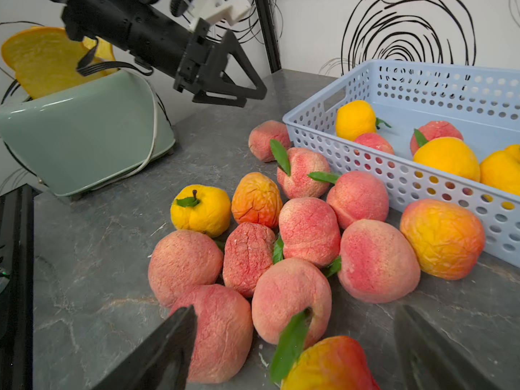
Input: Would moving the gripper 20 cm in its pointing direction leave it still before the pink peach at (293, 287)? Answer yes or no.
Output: No
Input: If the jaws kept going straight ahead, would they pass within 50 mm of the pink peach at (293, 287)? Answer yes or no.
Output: No
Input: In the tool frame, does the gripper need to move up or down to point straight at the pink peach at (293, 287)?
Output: Down
